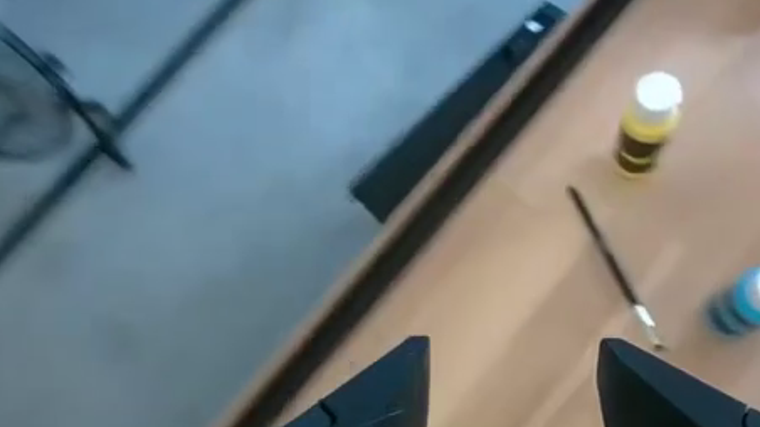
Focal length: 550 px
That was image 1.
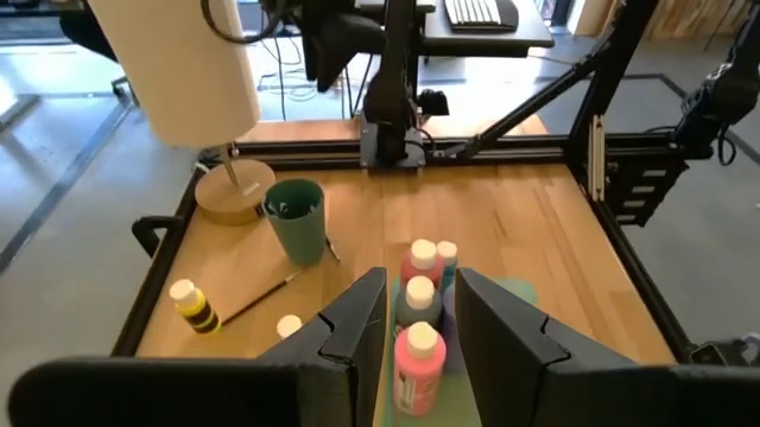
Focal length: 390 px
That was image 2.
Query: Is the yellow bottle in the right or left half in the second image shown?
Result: left
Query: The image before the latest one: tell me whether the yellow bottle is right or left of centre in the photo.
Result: right
